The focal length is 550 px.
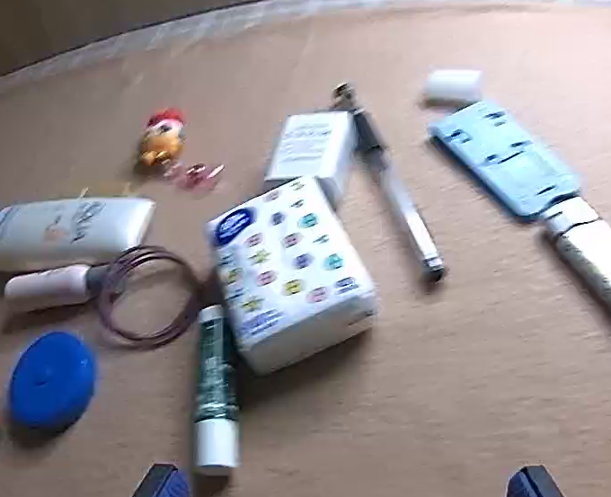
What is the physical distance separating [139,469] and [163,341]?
6.1 centimetres

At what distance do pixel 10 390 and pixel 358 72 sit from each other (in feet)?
0.887

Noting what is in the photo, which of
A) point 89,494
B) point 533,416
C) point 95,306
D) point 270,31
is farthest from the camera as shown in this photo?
point 270,31

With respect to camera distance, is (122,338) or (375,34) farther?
(375,34)

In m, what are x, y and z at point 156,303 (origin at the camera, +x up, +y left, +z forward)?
(-0.026, 0.073, 0.264)

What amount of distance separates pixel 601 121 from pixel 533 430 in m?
0.176

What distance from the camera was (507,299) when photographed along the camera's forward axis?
8.40 inches

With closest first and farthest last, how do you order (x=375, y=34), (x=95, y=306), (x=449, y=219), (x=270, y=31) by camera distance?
(x=449, y=219)
(x=95, y=306)
(x=375, y=34)
(x=270, y=31)

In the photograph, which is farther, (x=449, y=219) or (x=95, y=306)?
(x=95, y=306)

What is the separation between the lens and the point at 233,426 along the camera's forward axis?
20.3 centimetres

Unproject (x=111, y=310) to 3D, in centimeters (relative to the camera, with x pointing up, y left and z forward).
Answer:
(-2.9, 9.9, 27.1)

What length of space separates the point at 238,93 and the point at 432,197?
6.56 inches

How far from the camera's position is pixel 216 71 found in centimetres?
38.7

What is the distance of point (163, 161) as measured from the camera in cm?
32.8

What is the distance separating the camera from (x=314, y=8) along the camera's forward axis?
41.7 centimetres

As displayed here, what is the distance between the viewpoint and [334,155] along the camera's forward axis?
263 mm

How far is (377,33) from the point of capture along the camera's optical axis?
1.190ft

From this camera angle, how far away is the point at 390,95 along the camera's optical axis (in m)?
0.314

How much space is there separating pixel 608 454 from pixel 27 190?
39.2 centimetres

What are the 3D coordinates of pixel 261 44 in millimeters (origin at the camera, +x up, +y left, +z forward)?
(153, 34, 394)

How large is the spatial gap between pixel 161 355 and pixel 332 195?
0.108m

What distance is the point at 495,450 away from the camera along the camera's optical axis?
0.581 ft
